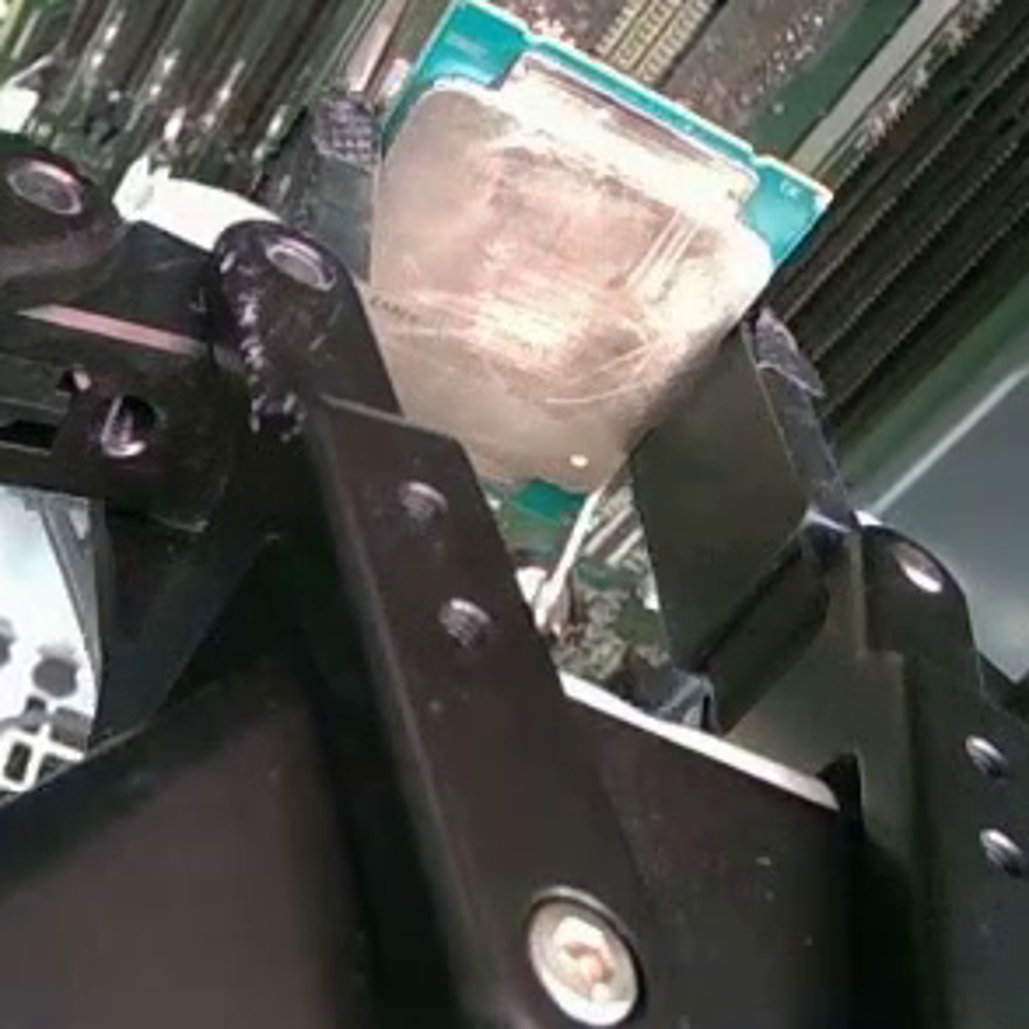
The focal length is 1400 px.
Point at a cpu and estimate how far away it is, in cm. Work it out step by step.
Location: (561, 274)
Endpoints: (376, 170), (697, 356)
Span in the image = sqrt((697 - 376)**2 + (356 - 170)**2) = 371 px
Actual span ~ 4.0 cm
Depth = focal length * actual span / span in the image = 1400 * 4.0 / 371 = 15.1 cm
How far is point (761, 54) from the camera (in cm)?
21.9
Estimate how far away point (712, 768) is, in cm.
8.9
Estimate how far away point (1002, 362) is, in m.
0.252
